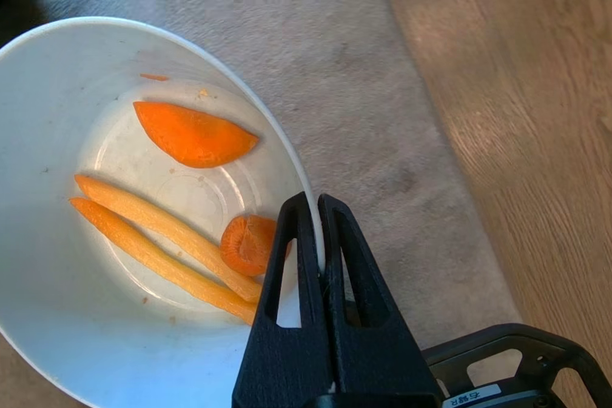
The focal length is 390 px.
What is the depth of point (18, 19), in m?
0.78
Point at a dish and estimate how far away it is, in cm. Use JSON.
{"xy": [33, 254], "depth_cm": 14.2}
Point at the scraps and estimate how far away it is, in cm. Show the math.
Pixel: (191, 134)
Edges: (140, 121), (244, 155)
Apparent size = sqrt((244 - 140)^2 + (155 - 121)^2) = 109 px
Physical size: about 3.9 cm
Depth = focal length * physical size / apparent size = 390 * 3.9 / 109 = 14.0 cm
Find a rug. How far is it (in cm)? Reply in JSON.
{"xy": [355, 79], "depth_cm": 70.0}
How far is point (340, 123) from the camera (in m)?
0.72
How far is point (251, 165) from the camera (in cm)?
14.3
